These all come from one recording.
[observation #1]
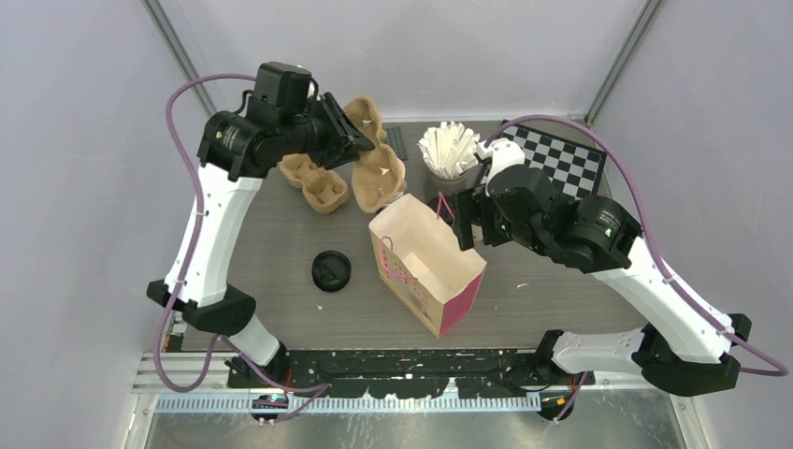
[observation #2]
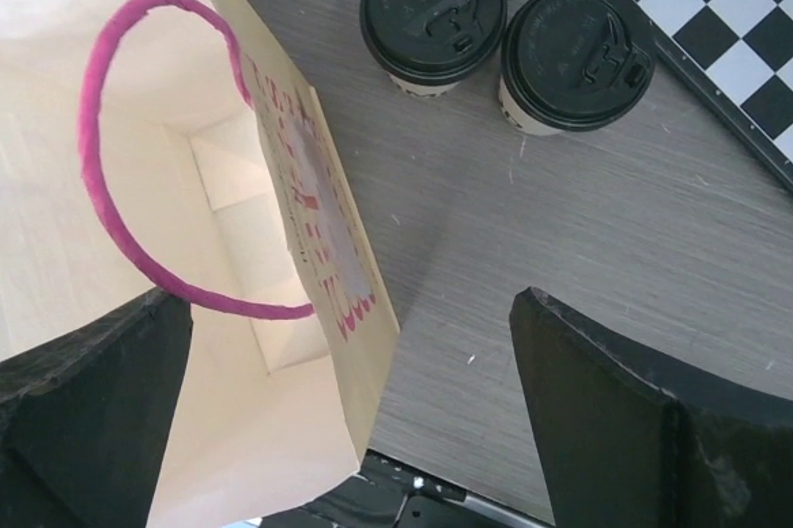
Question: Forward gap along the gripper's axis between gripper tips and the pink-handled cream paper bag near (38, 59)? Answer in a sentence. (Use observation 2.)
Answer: Counting only the direction the gripper points, the pink-handled cream paper bag near (38, 59) is ahead of the jaw tips by 15 cm.

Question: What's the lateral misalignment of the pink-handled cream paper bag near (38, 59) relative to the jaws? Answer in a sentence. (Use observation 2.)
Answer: The lateral offset of the pink-handled cream paper bag near (38, 59) from the gripper fingertips is 14 cm to the left.

